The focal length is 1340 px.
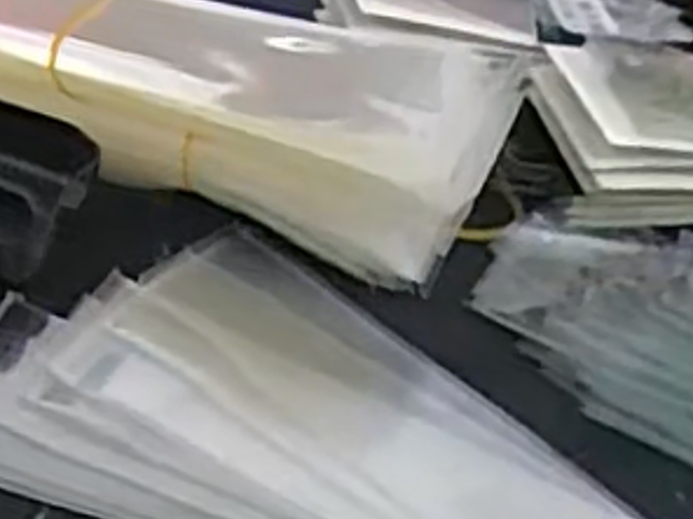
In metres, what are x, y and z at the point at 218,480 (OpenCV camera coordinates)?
(-0.031, 0.053, 0.320)

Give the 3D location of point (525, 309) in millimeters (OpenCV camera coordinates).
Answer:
(46, 13, 371)

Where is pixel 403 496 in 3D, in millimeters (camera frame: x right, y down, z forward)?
(13, 57, 326)

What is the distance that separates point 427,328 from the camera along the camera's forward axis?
36.7 centimetres

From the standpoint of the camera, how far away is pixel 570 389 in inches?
14.25

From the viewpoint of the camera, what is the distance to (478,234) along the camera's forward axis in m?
0.40

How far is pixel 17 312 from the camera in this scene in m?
0.34

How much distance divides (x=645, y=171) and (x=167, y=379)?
0.15m

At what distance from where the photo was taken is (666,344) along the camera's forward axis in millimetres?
355

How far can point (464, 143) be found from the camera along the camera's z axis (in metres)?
0.33

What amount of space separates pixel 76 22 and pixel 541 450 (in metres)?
0.17

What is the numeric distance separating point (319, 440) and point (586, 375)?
74mm

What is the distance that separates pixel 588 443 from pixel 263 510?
8.5 centimetres

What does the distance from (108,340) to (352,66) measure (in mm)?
93

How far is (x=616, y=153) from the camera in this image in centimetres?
38.3

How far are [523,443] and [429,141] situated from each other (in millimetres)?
80

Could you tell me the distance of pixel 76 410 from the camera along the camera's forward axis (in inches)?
12.71

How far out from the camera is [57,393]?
324mm
